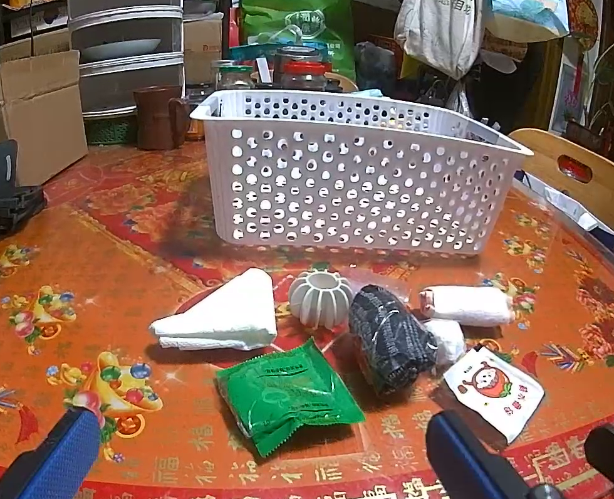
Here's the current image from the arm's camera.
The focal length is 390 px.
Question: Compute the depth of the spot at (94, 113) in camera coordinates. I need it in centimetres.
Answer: The camera is 73.4 cm from the spot at (94, 113).

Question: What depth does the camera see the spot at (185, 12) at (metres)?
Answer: It's roughly 0.959 m from the lens.

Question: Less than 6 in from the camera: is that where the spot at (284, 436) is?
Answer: No

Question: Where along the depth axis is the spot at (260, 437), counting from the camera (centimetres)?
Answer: The depth is 19.9 cm.

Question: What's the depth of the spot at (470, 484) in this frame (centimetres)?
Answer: The camera is 7.6 cm from the spot at (470, 484).

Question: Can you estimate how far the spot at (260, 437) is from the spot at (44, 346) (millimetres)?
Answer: My estimate is 197 mm.

